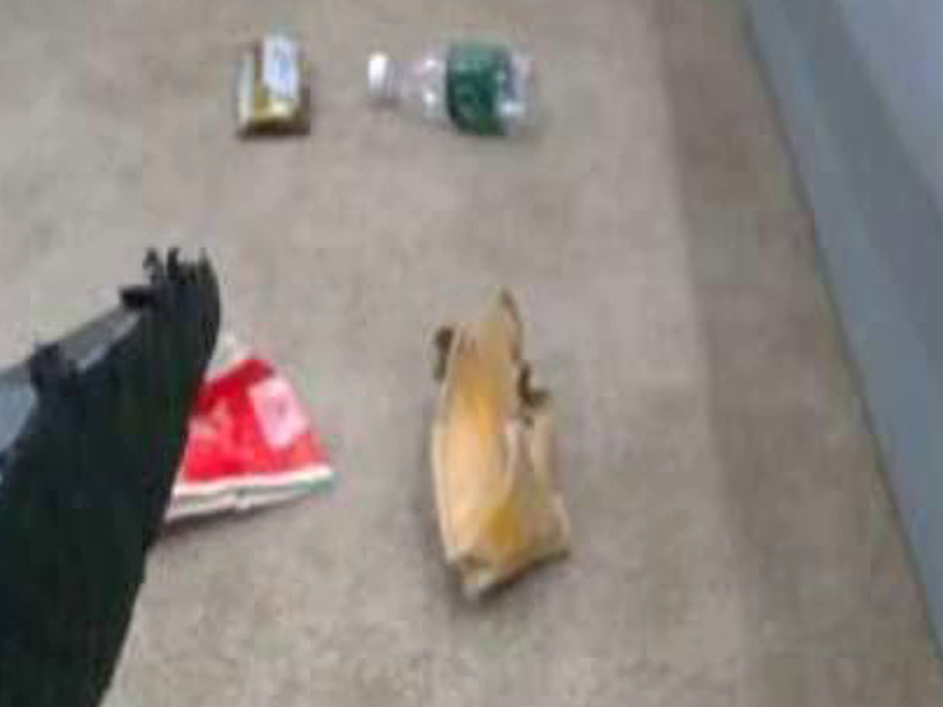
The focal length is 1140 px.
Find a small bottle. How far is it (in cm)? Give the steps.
Pixel: (477, 85)
Edge pixels: (369, 88), (533, 88)
Span in the image = 533 − 369 = 164 px
Physical span ≈ 17.8 cm
Distance from the camera = focal length × physical span ÷ span in the image = 1140 × 17.8 ÷ 164 = 123.7 cm
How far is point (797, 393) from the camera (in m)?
0.89
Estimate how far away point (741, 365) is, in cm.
91.2
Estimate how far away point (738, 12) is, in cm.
153.8
